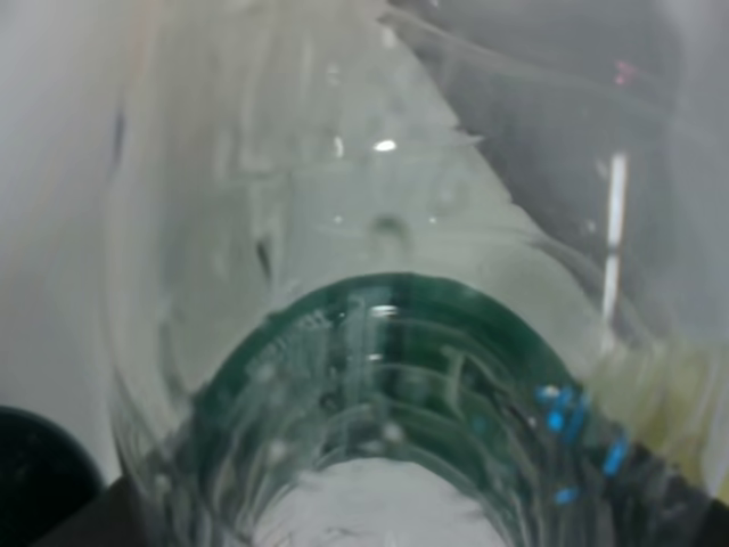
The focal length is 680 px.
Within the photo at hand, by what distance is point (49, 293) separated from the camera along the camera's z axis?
28.3 cm

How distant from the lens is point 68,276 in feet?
0.946

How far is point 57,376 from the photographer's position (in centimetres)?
27.3

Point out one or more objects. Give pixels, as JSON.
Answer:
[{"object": "bottle", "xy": [375, 285]}]

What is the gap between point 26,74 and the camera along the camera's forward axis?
30.9 centimetres

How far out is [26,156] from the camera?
29.8cm

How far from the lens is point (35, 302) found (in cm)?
27.9

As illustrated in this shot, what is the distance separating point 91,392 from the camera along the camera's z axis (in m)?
0.276
